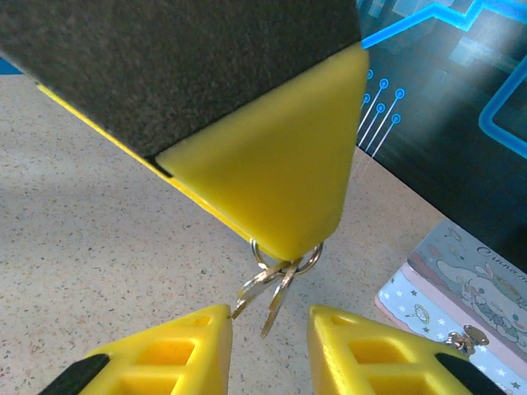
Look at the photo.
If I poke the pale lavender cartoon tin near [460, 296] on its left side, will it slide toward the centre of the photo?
No.
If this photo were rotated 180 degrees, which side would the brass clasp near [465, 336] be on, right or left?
Left.
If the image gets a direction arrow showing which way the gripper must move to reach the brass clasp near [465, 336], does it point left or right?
Right.
